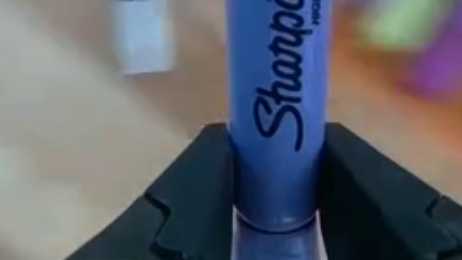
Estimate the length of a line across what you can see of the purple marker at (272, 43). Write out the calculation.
Real span ≈ 1.5 cm
Endpoints: (230, 43), (328, 43)
Span in pixels = 328 - 230 = 98 px
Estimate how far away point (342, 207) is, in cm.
8.3
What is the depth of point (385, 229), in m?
0.067
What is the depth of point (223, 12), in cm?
23.5
